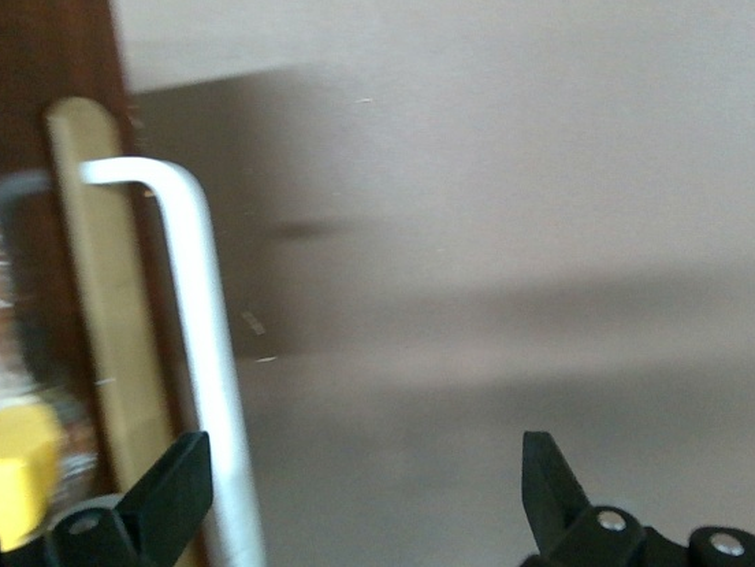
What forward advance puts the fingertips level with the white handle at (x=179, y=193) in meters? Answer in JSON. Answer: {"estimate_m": 0.012}
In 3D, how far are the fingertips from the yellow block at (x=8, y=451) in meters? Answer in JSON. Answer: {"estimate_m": 0.097}
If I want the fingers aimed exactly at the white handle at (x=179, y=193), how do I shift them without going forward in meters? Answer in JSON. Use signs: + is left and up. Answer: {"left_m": 0.061, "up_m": 0.078}
